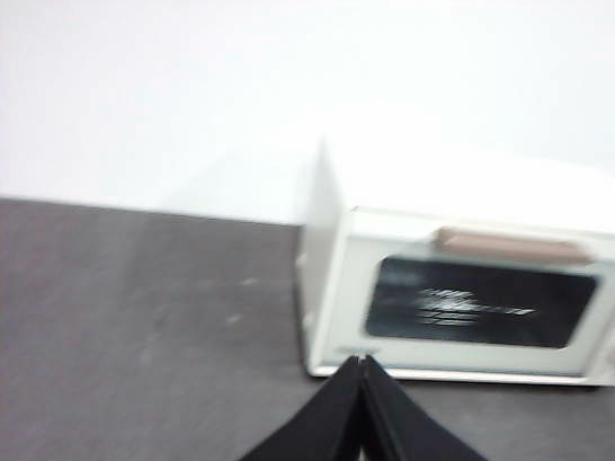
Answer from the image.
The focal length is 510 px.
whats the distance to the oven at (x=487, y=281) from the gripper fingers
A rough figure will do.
0.36 m.
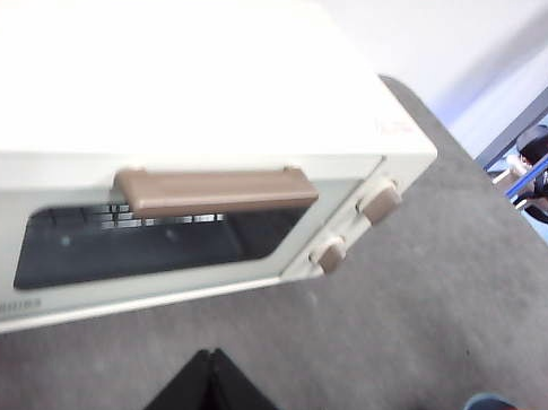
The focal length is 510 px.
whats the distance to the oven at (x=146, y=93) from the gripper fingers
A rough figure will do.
0.23 m.
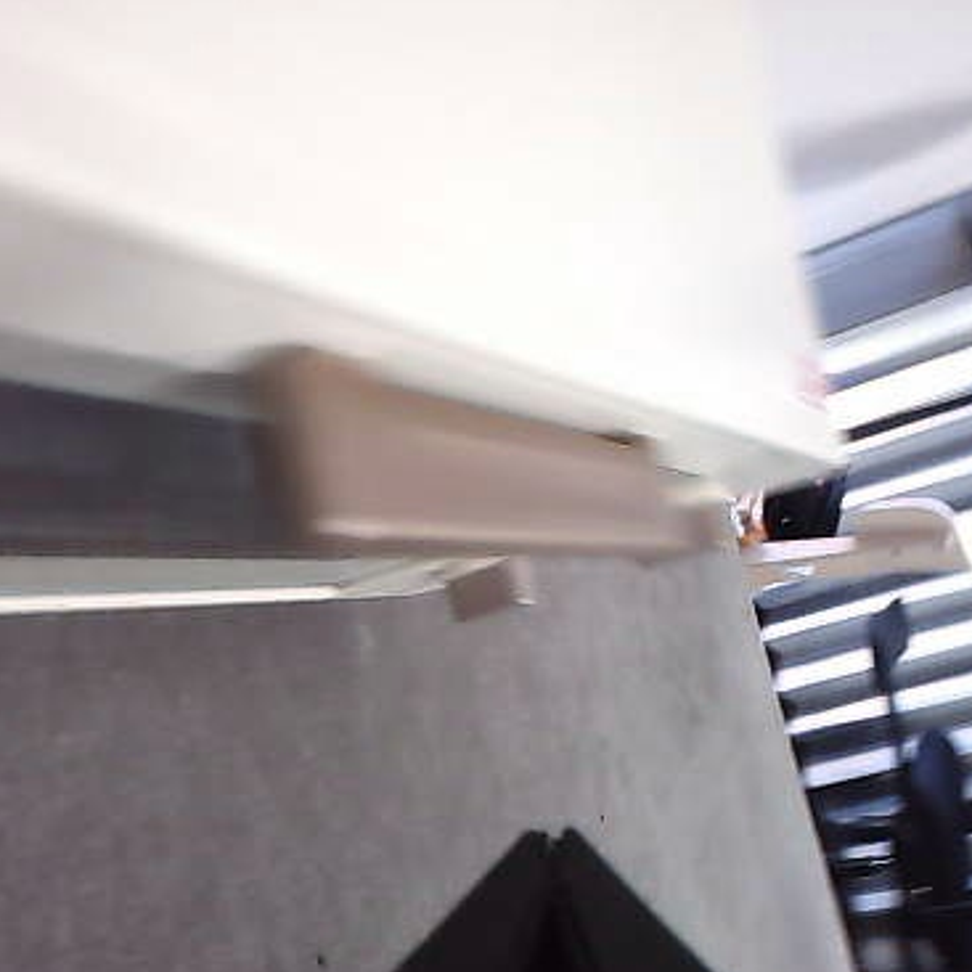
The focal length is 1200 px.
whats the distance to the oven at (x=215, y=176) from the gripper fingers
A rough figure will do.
0.09 m.
